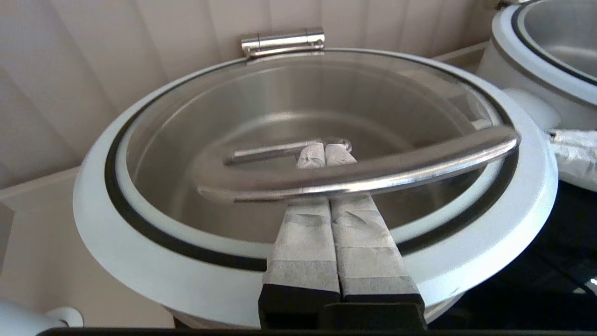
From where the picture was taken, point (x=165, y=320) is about 0.291 m away.
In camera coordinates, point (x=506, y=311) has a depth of 0.306 m.
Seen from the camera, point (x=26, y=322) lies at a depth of 0.253 m.
